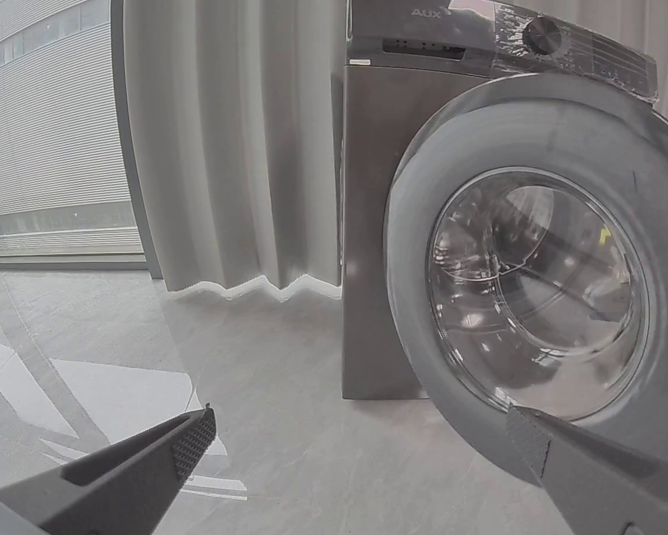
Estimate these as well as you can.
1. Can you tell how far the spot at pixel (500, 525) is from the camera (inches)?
about 17.5 in
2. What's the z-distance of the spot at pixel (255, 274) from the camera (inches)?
about 47.8 in
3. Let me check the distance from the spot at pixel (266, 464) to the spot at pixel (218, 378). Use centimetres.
about 30.4 cm
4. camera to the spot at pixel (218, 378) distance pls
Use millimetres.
about 821 mm
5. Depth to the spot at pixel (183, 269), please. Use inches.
about 45.4 in
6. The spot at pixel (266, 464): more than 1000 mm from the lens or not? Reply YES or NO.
NO
